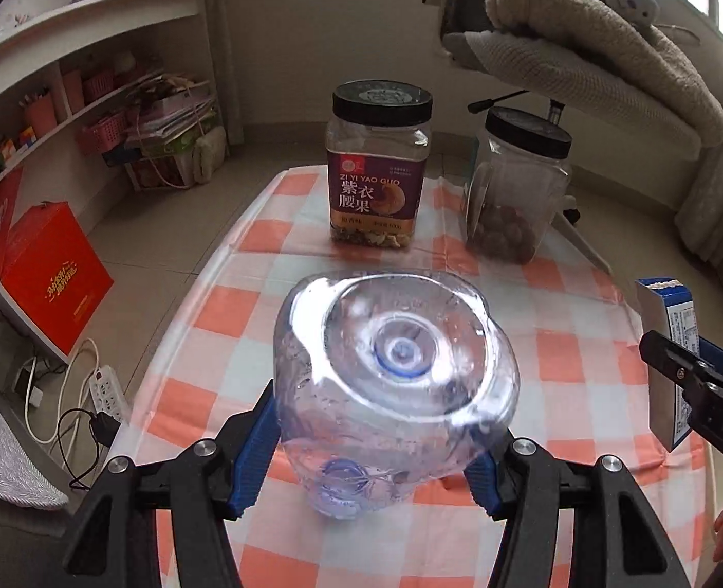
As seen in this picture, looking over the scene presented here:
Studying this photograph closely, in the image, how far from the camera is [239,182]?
0.981 m

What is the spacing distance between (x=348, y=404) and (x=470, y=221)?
315mm

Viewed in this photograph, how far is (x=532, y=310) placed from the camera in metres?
0.296

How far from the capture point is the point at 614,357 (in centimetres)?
25.7

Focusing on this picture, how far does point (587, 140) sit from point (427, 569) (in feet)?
4.515

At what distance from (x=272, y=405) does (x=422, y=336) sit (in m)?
0.057

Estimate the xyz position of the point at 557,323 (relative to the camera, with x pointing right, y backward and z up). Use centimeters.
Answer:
(20.5, -28.6, -2.9)

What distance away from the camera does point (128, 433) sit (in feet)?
0.669

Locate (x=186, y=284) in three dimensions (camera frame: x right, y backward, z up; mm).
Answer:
(-421, -683, 26)

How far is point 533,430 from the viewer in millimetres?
217

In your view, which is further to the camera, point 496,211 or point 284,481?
point 496,211

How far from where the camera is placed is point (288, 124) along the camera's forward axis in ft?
3.621

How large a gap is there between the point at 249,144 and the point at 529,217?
122.1cm

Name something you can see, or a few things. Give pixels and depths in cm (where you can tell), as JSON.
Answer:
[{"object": "blue box", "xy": [672, 337]}, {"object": "table", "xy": [567, 368], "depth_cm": 25.3}, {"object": "nut jar", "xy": [378, 173], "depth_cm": 27.8}, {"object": "chair", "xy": [575, 58]}, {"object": "clear bottle", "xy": [397, 378]}, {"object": "red box", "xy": [48, 270]}]

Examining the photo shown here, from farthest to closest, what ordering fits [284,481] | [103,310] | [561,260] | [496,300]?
[103,310], [561,260], [496,300], [284,481]

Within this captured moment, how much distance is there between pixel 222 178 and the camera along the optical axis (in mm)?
1007

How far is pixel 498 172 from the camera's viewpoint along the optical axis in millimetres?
270

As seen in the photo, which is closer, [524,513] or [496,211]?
[524,513]
